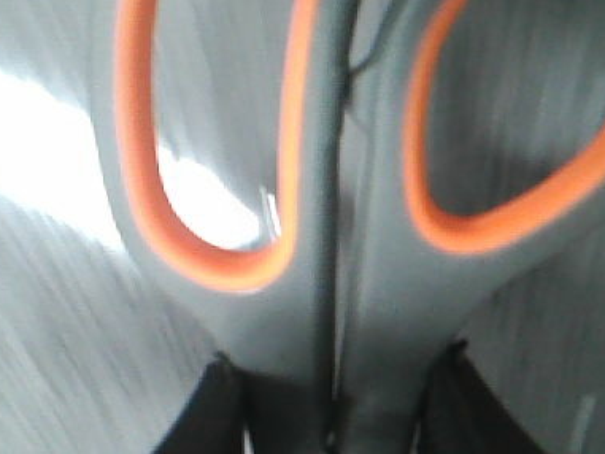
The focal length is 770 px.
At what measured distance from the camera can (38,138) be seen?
0.16 m

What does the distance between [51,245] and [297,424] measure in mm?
81

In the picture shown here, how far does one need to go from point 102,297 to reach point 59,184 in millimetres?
25

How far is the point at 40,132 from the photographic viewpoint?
0.526 feet

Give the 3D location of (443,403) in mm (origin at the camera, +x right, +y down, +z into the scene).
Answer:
(18, 22, 97)

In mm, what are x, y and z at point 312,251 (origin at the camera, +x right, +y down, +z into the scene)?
(1, 3, 97)

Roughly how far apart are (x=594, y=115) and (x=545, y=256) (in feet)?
0.22

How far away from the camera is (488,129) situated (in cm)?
15.4

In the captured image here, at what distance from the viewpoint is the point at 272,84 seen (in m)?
0.15

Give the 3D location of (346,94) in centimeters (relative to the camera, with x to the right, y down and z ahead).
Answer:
(0.5, -1.6, 9.3)

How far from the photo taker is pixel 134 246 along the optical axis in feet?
0.33

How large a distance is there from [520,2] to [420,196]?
0.07 m

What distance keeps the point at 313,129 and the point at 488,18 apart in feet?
0.24

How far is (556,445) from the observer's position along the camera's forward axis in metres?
0.16

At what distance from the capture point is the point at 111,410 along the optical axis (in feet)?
0.56

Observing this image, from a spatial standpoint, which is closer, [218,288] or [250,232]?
[218,288]

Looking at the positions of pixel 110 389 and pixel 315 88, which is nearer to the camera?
pixel 315 88

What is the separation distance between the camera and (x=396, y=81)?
9.0 centimetres

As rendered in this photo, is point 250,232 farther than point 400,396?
Yes

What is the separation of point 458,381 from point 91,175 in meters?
0.09

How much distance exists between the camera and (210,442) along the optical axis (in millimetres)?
91
